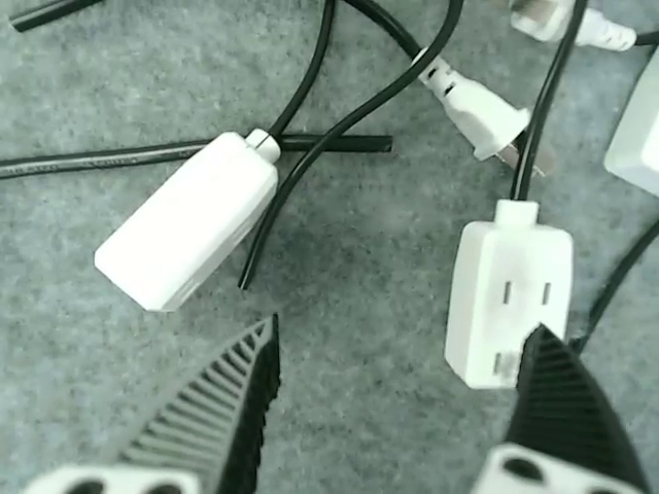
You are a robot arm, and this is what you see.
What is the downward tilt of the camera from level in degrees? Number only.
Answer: 83
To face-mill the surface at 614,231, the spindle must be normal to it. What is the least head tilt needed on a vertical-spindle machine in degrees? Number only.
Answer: 0
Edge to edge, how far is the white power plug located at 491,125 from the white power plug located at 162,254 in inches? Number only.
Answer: 2.0
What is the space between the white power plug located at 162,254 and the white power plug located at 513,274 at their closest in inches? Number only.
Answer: 2.4
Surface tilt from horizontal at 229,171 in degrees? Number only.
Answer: 13
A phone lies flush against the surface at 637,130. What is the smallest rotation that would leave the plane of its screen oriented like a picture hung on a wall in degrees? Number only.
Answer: 0
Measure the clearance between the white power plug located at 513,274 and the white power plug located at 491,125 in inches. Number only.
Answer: 0.5
